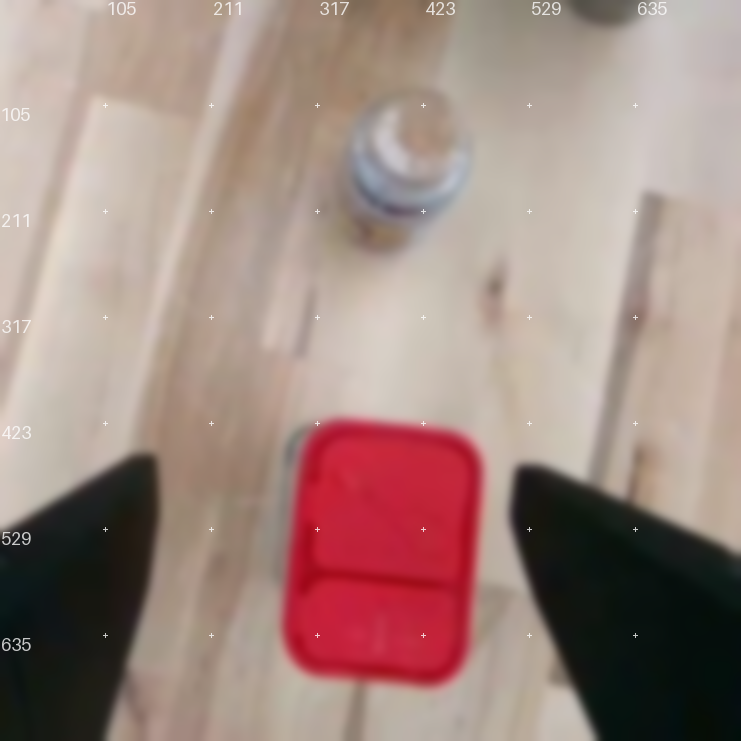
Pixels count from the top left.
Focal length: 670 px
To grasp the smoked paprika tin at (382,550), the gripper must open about 1.9 inches.
